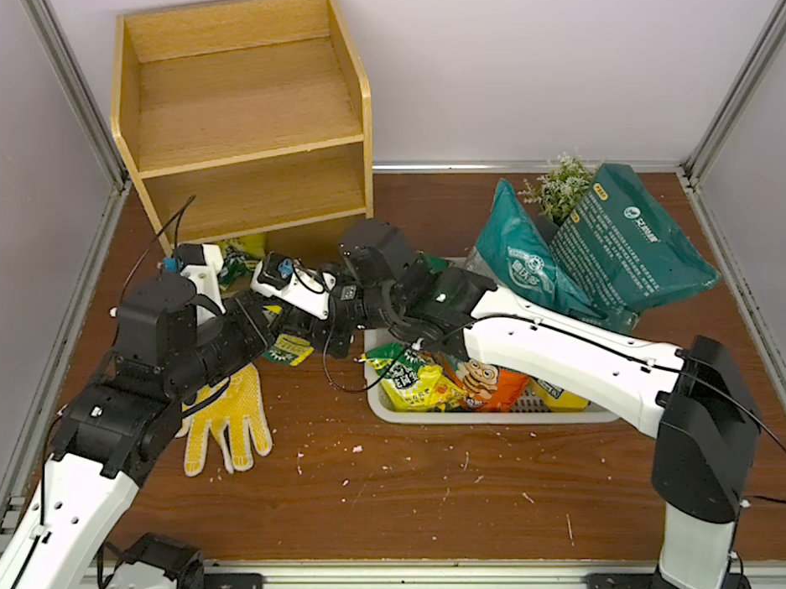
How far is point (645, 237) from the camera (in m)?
0.763
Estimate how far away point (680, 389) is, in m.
0.500
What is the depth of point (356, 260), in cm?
61.2
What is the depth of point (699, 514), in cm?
49.6
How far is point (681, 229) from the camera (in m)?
0.740
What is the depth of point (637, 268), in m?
0.751
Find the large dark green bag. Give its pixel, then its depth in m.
(622, 250), 0.775 m
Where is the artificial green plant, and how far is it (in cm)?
(559, 191), 96.4 cm
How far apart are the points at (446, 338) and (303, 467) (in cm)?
40.0
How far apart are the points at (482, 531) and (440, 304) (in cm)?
40.6
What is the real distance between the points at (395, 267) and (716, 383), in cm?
29.3
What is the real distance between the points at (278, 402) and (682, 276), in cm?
58.9
